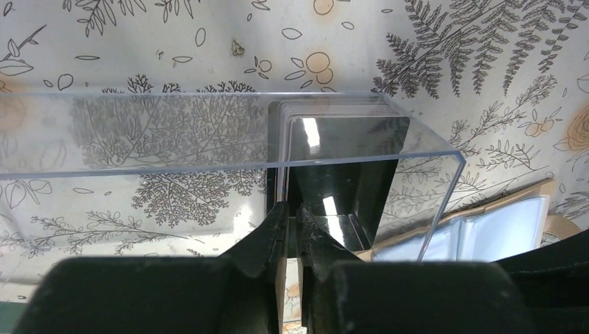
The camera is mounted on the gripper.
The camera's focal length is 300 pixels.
Q1. Order the spot at pixel [377, 304] and the spot at pixel [509, 158] by distance to the camera: which is closest?
A1. Looking at the spot at pixel [377, 304] and the spot at pixel [509, 158], what sits nearer the lens is the spot at pixel [377, 304].

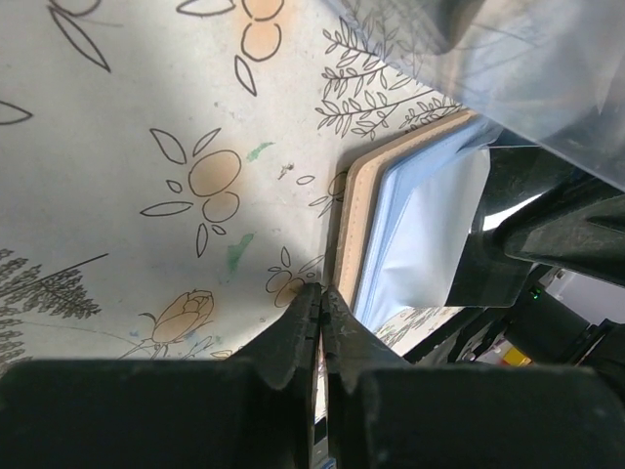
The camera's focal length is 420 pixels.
Q2. Order the spot at pixel [377, 180] and the spot at pixel [518, 337] by distance to the camera: which is closest?
A2. Looking at the spot at pixel [377, 180] and the spot at pixel [518, 337], what sits nearer the lens is the spot at pixel [377, 180].

